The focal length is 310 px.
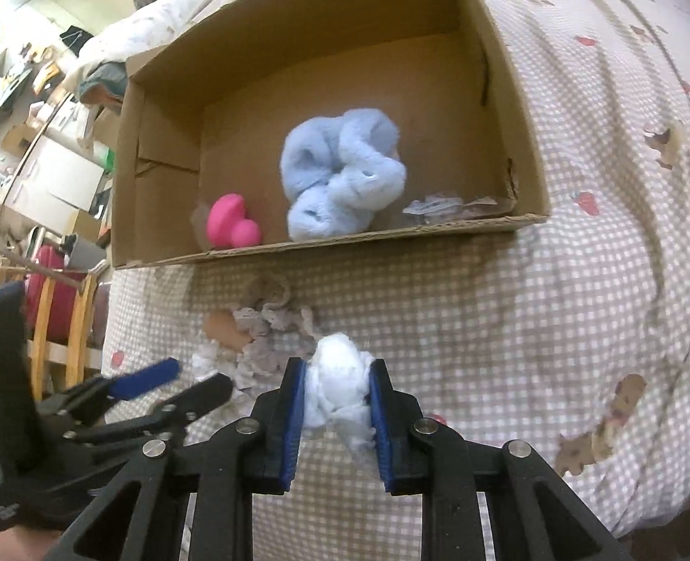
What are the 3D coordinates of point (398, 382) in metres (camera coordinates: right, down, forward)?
(0.031, 0.059, 0.170)

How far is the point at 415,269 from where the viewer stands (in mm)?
177

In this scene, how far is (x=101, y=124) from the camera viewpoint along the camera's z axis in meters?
0.627

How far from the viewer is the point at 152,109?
0.218m

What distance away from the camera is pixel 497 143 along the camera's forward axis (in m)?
0.162

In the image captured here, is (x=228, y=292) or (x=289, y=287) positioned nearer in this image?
(x=289, y=287)

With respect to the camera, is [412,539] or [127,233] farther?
[127,233]

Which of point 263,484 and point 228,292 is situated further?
point 228,292

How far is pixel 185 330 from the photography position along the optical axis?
0.244 meters

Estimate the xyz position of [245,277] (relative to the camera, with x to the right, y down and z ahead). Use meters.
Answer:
(-0.076, -0.002, 0.227)

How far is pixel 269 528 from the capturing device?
157 millimetres

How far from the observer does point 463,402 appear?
15.1cm

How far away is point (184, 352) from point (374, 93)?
0.273 metres

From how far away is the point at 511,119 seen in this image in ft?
0.382

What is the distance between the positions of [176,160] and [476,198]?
0.880 ft

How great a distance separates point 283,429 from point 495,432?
12.3 cm

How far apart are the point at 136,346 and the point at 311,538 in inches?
10.62

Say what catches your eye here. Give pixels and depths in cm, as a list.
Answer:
- pink soft toy (232, 222): 23.5 cm
- cardboard box (526, 159): 10.8 cm
- pale blue fluffy scrunchie (340, 179): 15.8 cm
- bedspread (591, 294): 12.5 cm
- white soft scrunchie (338, 380): 9.7 cm
